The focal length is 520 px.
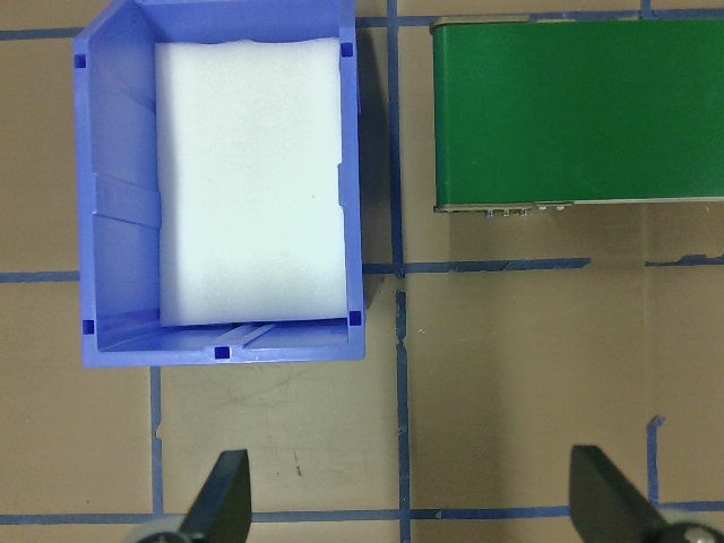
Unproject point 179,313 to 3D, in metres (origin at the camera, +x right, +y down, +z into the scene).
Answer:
(-0.168, 0.038, 0.471)

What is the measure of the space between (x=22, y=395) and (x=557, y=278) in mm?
537

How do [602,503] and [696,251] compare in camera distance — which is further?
[696,251]

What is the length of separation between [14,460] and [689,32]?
2.406ft

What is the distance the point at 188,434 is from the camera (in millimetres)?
513

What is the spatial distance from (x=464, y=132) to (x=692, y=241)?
25.6 cm

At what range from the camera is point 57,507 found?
51.6 cm

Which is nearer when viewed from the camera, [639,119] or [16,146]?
[639,119]

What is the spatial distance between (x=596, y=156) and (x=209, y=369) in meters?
0.401

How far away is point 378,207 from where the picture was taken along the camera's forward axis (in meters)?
0.507

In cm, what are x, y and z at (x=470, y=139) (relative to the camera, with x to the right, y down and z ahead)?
(8.7, -11.1, 43.7)

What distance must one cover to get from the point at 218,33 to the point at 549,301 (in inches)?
15.49

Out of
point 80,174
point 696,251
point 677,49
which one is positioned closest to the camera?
point 80,174

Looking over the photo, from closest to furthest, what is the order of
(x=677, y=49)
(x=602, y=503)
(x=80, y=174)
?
(x=602, y=503), (x=80, y=174), (x=677, y=49)

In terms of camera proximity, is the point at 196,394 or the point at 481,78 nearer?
the point at 481,78

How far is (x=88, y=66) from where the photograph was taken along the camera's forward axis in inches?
14.76

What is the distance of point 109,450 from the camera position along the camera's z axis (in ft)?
1.689

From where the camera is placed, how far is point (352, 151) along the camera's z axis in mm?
373

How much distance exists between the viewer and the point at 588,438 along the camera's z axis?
1.659 feet

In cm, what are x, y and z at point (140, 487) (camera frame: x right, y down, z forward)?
(-22.2, 21.2, 51.5)

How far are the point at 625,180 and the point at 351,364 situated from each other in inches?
11.54

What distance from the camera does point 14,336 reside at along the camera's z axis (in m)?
0.515

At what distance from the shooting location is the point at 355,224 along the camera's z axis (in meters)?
0.372
